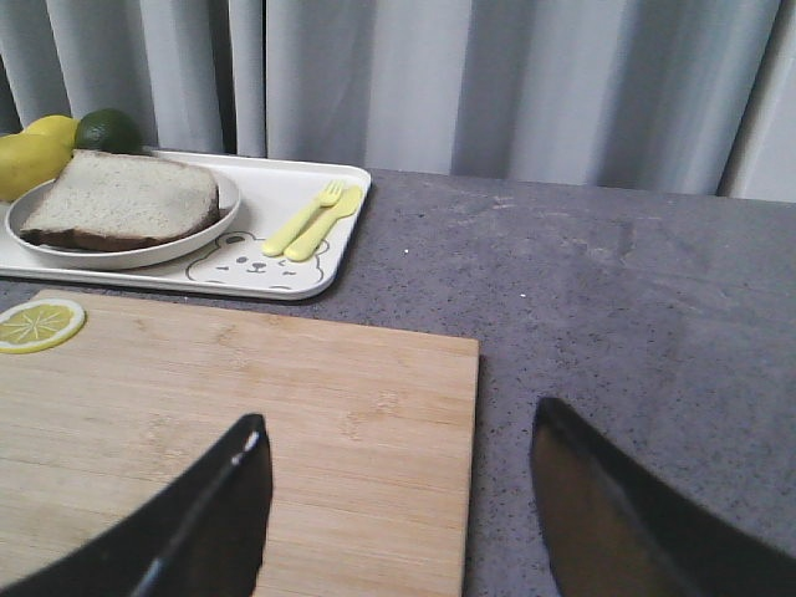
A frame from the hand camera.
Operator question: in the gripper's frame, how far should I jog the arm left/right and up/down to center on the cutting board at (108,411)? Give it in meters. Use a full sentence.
The in-plane displacement from the gripper axis to the cutting board at (108,411) amounts to 0.170 meters left and 0.123 meters down.
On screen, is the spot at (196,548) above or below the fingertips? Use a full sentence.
In the picture, the spot at (196,548) is below the fingertips.
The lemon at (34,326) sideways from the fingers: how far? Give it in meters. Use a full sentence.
The lateral offset of the lemon at (34,326) from the gripper fingertips is 0.247 meters left.
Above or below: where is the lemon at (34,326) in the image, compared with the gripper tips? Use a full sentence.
In the image, the lemon at (34,326) is above the gripper tips.
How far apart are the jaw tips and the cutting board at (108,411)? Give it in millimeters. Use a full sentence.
The separation between the fingertips and the cutting board at (108,411) measures 296 millimeters.
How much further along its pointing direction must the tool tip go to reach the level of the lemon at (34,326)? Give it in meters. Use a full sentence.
Looking down the gripper's axis, the fingertips are behind the lemon at (34,326) by 0.279 meters.
